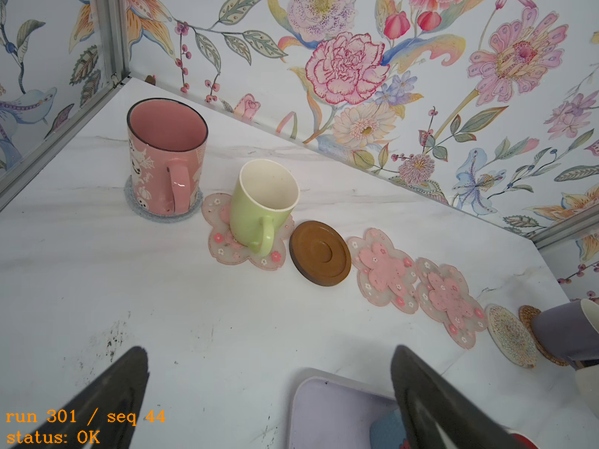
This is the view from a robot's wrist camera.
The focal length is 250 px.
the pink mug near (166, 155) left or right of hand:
left
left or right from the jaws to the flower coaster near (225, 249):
left
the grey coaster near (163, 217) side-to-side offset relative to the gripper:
left by 14.7 centimetres
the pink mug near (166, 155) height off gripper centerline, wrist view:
up by 2.4 centimetres
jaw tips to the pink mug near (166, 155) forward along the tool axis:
20.7 centimetres
